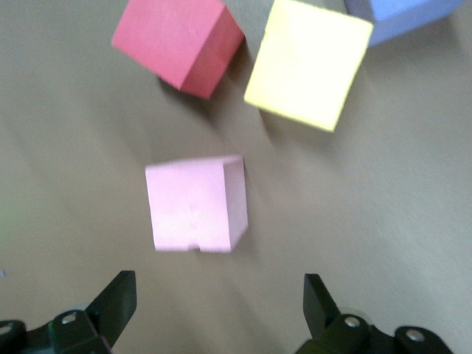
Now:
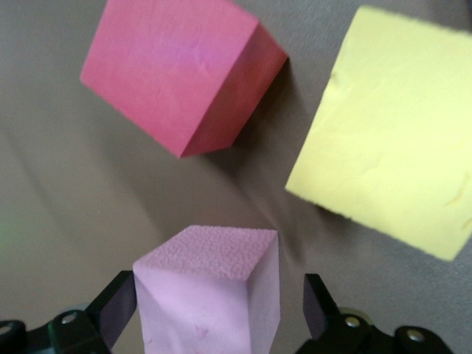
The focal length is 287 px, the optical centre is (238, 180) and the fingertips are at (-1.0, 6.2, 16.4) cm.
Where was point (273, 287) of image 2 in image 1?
[240, 188]
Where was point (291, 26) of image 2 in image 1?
[246, 17]
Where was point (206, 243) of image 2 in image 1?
[195, 161]
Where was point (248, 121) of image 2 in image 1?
[220, 80]
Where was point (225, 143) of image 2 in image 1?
[206, 93]
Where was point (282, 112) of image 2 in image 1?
[242, 72]
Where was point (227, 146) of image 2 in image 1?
[207, 96]
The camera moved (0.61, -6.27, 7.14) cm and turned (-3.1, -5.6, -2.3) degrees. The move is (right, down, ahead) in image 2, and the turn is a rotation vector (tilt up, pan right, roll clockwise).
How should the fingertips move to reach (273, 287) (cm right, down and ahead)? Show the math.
In image 1: (240, 188)
Lens distortion: small
With the camera's turn undone = (240, 188) rotated by (3.1, 5.6, 2.3) degrees = (268, 173)
Shift in y = 173 - 287 = -114 px
Pixels from centre = 173 - 180 = -7 px
Depth = (focal length * move down - pixels from centre * move ahead) / shift = (287 * (-6.27) - (-7) * 7.14) / (-114) = (-1799.49 - (-49.98)) / (-114) = -1749.51 / (-114) = 15.3 cm
Right of the camera = (x - centre x) * depth / focal length = (273 - 238) * 15.3 / 287 = 1.9 cm
Down from the camera = (y - centre y) * depth / focal length = (287 - 180) * 15.3 / 287 = 5.7 cm
From the fingertips = (right, down, depth) - fingertips = (1.9, 5.7, 15.3) - (-1.0, 6.2, 16.4) = (2.9, -0.5, -1.1) cm
Between the fingers? maybe
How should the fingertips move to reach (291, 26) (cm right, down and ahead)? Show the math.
In image 1: (246, 17)
Lens distortion: small
With the camera's turn undone = (246, 17) rotated by (3.1, 5.6, 2.3) degrees = (282, -5)
Shift in y = -5 - 26 = -31 px
Pixels from centre = -5 - 180 = -185 px
Depth = (focal length * move down - pixels from centre * move ahead) / shift = (287 * (-6.27) - (-185) * 7.14) / (-31) = (-1799.49 - (-1320.9)) / (-31) = -478.59 / (-31) = 15.4 cm
Right of the camera = (x - centre x) * depth / focal length = (291 - 238) * 15.4 / 287 = 2.8 cm
Down from the camera = (y - centre y) * depth / focal length = (26 - 180) * 15.4 / 287 = -8.3 cm
From the fingertips = (right, down, depth) - fingertips = (2.8, -8.3, 15.4) - (-1.0, 6.2, 16.4) = (3.8, -14.5, -1.0) cm
Between the fingers? no
